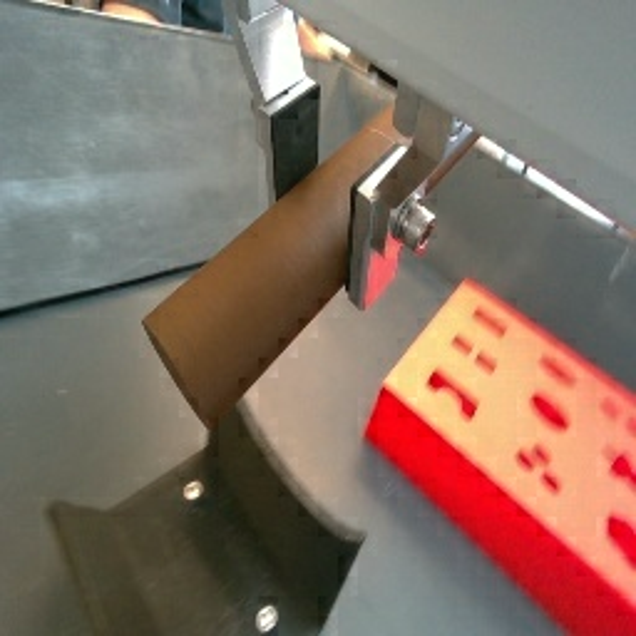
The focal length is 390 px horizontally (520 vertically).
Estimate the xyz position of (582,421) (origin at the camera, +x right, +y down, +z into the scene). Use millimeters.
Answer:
(252, 72, 356)

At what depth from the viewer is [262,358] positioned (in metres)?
0.115

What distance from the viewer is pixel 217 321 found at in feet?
0.356

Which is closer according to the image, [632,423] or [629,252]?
[632,423]

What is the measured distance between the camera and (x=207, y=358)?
0.347 ft

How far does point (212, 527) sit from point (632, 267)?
50.3 cm

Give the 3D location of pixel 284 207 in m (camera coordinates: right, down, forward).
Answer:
(-0.009, -0.027, 0.129)

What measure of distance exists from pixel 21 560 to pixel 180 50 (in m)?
0.404

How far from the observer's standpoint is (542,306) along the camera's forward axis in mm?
500

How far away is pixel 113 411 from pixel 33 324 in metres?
0.099

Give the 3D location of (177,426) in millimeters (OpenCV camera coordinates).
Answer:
(-101, 62, 293)

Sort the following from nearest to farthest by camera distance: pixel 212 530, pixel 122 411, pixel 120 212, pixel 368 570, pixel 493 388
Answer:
pixel 212 530
pixel 368 570
pixel 122 411
pixel 493 388
pixel 120 212

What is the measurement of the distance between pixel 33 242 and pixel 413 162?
0.341 metres

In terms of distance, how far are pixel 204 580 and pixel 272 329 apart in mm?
163

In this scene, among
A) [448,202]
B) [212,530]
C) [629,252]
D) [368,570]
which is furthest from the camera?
[448,202]

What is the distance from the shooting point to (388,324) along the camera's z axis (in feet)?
1.522

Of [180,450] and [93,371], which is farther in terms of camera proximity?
[93,371]

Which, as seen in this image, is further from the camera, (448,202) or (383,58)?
(448,202)

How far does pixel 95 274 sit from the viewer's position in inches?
13.90

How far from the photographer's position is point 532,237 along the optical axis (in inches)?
19.86

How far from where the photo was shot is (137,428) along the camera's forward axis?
0.282 metres

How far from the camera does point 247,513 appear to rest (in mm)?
255

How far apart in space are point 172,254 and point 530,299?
448mm
